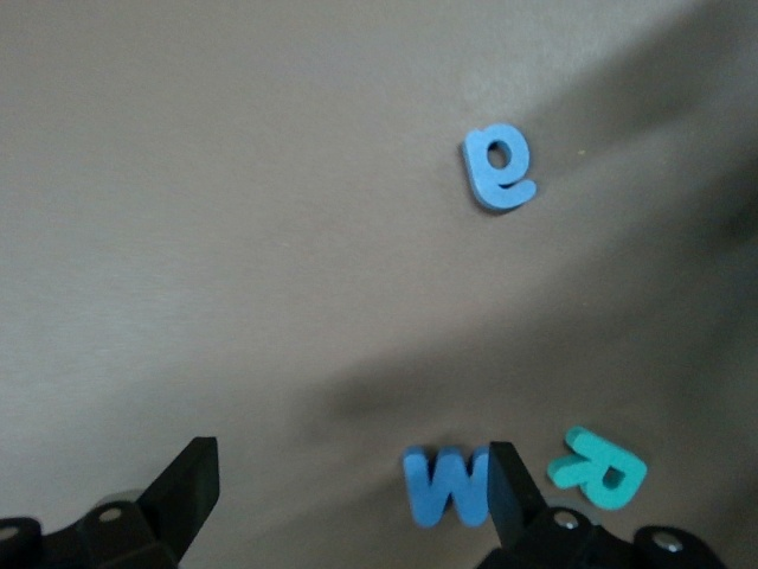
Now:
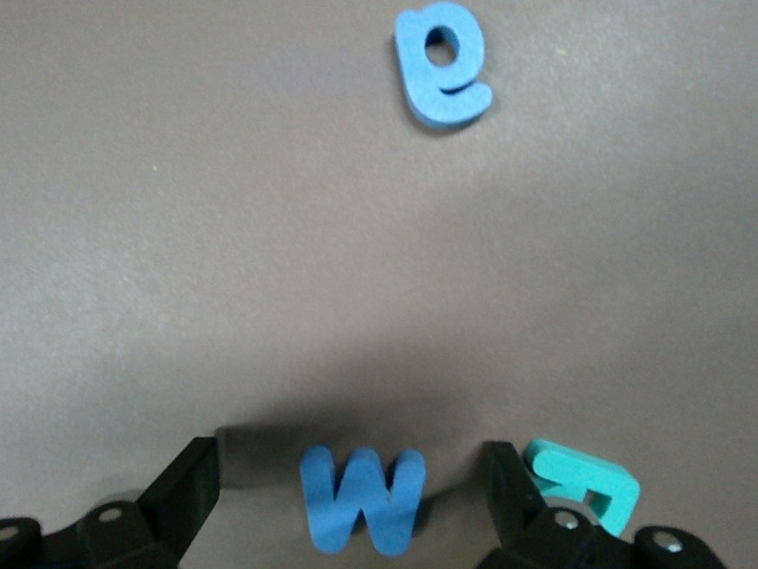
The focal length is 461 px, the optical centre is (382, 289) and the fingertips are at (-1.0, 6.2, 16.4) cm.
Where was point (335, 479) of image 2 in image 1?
[429, 471]
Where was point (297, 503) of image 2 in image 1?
[401, 490]
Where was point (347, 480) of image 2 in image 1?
[437, 471]
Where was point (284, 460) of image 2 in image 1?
[388, 457]
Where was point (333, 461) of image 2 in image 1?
[426, 457]
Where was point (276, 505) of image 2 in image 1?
[384, 492]
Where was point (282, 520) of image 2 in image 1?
[390, 504]
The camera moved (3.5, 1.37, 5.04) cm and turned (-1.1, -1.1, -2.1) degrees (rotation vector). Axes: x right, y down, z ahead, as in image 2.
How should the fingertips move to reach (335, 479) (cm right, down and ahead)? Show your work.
Match in image 1: (429, 471)
Lens distortion: small
Corrected for the turn = (429, 471) rotated by (1.1, 1.1, 2.1) degrees = (431, 463)
Disparity in x = 431 - 335 = 96 px
Pixels from centre = 431 - 382 = 49 px
Depth = (focal length * move right - pixels from centre * move ahead) / disparity = (461 * 3.5 - 49 * 5.04) / 96 = (1613.5 - 246.96) / 96 = 1366.54 / 96 = 14.2 cm
Right of the camera = (x - centre x) * depth / focal length = (335 - 382) * 14.2 / 461 = -1.4 cm
Down from the camera = (y - centre y) * depth / focal length = (479 - 289) * 14.2 / 461 = 5.9 cm
From the fingertips = (right, down, depth) - fingertips = (-1.4, 5.9, 14.2) - (-1.0, 6.2, 16.4) = (-0.4, -0.3, -2.2) cm
Would closing now pinch that exact spot? yes
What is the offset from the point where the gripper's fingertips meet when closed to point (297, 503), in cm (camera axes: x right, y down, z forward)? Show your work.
Match in image 1: (401, 490)
Lens distortion: small
Corrected for the turn = (401, 490) rotated by (1.1, 1.1, 2.1) degrees = (403, 480)
Disparity in x = 403 - 297 = 106 px
Pixels from centre = 403 - 382 = 21 px
Depth = (focal length * move right - pixels from centre * move ahead) / disparity = (461 * 3.5 - 21 * 5.04) / 106 = (1613.5 - 105.84) / 106 = 1507.66 / 106 = 14.2 cm
Right of the camera = (x - centre x) * depth / focal length = (297 - 382) * 14.2 / 461 = -2.6 cm
Down from the camera = (y - centre y) * depth / focal length = (503 - 289) * 14.2 / 461 = 6.6 cm
From the fingertips = (right, down, depth) - fingertips = (-2.6, 6.6, 14.2) - (-1.0, 6.2, 16.4) = (-1.6, 0.4, -2.2) cm
Would closing now pinch that exact spot? yes
